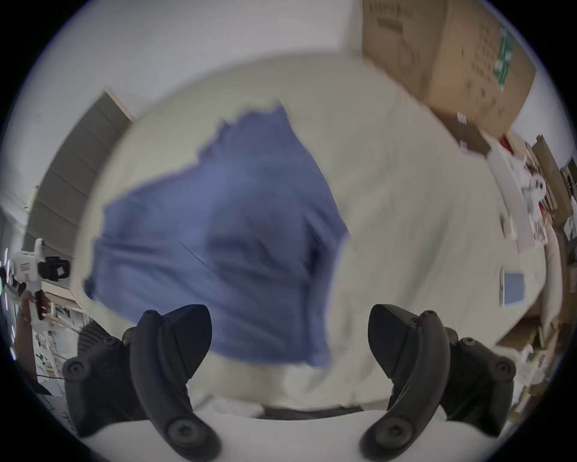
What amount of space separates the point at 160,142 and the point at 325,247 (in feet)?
1.77

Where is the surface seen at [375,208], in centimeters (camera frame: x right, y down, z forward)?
(12.6, -3.3, 22.4)

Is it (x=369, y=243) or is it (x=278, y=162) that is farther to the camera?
(x=278, y=162)

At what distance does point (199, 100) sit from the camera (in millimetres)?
419

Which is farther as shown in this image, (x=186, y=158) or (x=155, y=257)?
(x=186, y=158)

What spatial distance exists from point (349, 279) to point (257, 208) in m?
0.16

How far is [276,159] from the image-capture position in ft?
0.87

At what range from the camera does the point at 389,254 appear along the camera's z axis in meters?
0.20

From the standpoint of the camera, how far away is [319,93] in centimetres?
32.7

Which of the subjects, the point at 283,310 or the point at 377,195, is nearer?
the point at 283,310

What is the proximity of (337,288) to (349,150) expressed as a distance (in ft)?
0.73

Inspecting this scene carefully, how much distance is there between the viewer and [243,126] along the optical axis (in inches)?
12.22

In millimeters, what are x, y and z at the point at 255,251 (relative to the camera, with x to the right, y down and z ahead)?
(-44, 27, 229)

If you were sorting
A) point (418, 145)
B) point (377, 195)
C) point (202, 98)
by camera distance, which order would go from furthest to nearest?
1. point (202, 98)
2. point (418, 145)
3. point (377, 195)

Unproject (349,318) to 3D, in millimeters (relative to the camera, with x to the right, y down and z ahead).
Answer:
(74, 106, 182)

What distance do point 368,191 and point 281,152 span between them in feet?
0.51

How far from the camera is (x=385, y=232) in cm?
21.2

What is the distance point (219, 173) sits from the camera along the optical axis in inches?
10.82

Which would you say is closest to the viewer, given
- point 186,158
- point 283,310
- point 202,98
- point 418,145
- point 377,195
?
point 283,310

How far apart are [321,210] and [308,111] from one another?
0.23m

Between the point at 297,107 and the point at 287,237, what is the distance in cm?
29.2

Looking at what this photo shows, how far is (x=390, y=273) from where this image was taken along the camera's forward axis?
0.19 metres

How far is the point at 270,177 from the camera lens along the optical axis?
0.26 metres
